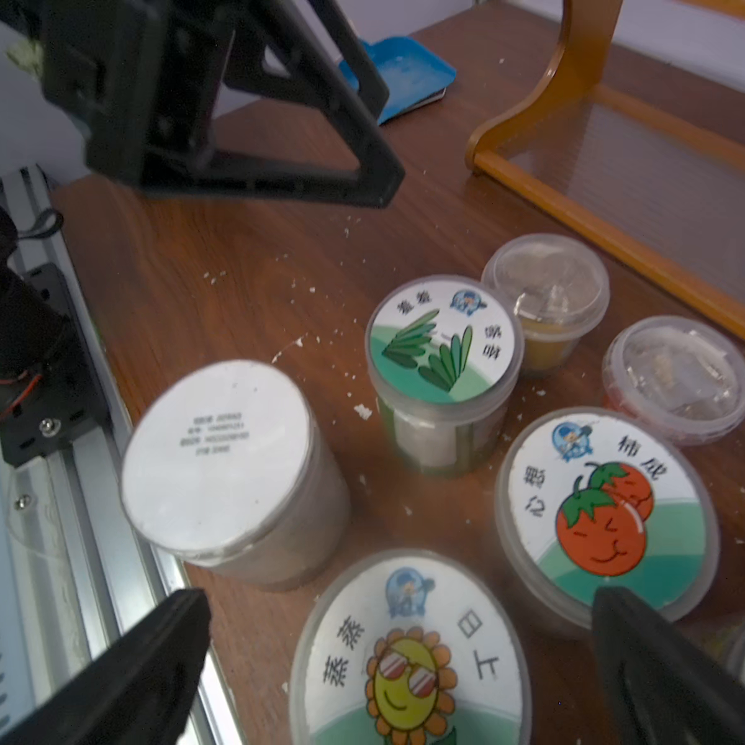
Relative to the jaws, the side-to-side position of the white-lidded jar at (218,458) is 6.9 centimeters to the left.
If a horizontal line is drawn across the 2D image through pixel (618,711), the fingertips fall above it.
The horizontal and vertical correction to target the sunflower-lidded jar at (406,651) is 0.8 centimeters to the right and 6.0 centimeters down.
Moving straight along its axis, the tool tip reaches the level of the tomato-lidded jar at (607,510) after 6.7 centimeters.
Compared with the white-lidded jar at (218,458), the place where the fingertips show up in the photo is lower.
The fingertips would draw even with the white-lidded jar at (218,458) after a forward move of 7.7 centimeters.
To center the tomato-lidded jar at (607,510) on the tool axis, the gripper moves 9.0 centimeters to the right and 3.4 centimeters down.
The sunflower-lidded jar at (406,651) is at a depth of 14.7 centimeters.
